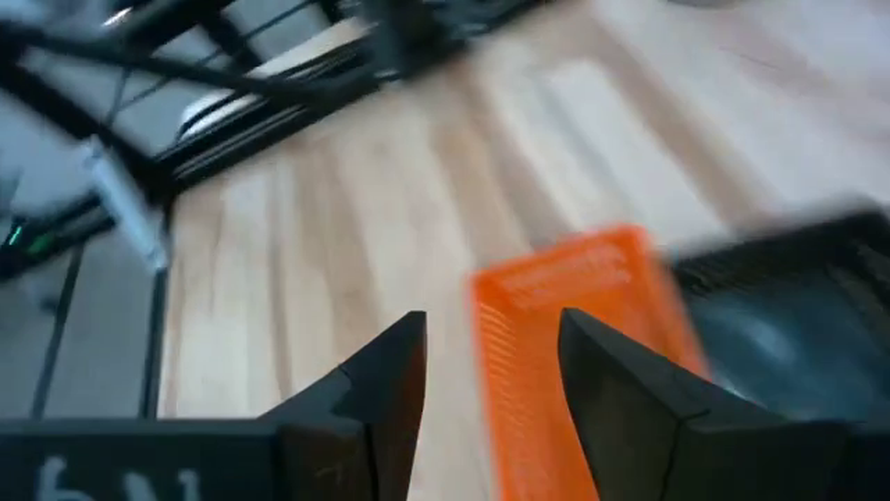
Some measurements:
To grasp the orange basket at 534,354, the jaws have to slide right.
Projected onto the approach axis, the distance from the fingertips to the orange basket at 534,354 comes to 17 cm.
